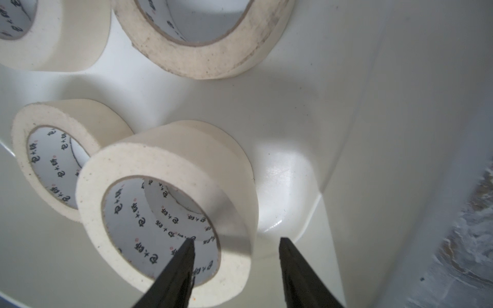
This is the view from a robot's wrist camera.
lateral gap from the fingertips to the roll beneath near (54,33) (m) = left by 0.13
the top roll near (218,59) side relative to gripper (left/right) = left
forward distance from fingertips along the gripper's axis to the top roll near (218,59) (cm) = 5
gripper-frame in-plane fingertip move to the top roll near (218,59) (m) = left by 0.01 / up by 0.09
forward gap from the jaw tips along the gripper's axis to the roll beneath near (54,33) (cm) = 7
